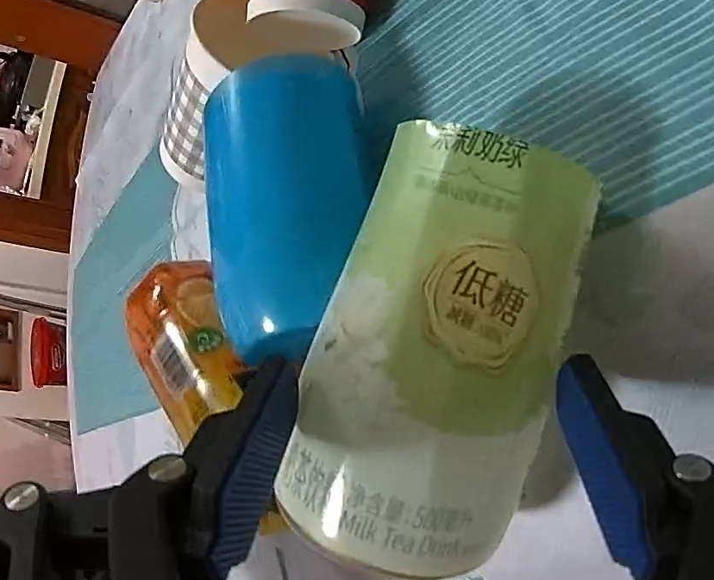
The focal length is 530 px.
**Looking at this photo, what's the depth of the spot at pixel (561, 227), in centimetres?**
About 10.9 cm from the camera.

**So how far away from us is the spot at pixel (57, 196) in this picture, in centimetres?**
137.5 cm.

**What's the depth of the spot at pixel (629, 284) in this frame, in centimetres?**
Roughly 12.6 cm from the viewpoint.

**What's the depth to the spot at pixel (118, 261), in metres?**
0.479 m from the camera.

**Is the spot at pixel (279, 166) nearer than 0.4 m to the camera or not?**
Yes

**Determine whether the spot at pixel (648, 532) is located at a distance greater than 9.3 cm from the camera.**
No

